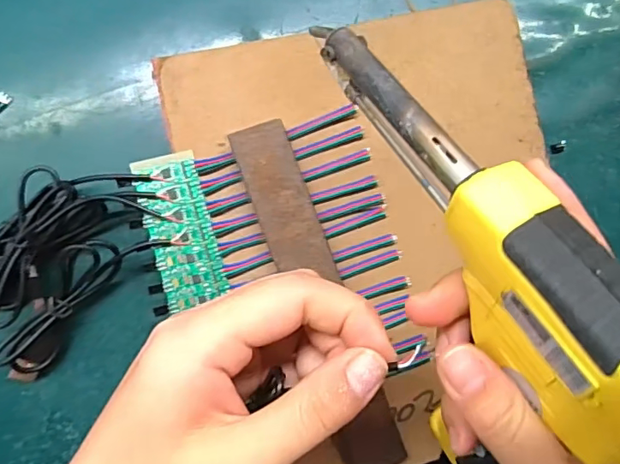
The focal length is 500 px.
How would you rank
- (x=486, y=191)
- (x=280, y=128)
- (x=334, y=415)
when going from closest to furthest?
(x=486, y=191), (x=334, y=415), (x=280, y=128)

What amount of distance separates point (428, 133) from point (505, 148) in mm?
148

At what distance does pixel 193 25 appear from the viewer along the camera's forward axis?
0.313 metres

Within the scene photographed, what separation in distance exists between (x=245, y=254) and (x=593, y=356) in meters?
0.206

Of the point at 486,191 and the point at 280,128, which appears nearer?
the point at 486,191

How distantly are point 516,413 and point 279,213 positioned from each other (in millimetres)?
163

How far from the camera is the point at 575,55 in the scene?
0.306 metres

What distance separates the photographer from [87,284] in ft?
0.970

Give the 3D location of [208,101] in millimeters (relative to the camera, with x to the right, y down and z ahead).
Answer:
(-54, -75, 295)

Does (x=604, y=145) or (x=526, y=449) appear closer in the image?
(x=526, y=449)

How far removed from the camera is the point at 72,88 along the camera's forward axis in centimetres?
31.9

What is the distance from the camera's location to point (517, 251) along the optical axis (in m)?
0.129

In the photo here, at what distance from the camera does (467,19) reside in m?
0.289

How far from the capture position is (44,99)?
1.045 feet

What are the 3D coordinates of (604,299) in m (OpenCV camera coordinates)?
(0.076, 0.017, 0.118)

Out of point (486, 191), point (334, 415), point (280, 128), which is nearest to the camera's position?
point (486, 191)

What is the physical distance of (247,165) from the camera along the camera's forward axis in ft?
0.903

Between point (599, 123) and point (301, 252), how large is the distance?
0.217m

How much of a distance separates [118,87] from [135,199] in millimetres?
74

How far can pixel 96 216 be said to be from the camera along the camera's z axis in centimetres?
30.5

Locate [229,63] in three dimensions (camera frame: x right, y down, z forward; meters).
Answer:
(-0.043, -0.096, 0.293)

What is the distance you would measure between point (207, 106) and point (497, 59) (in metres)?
0.175
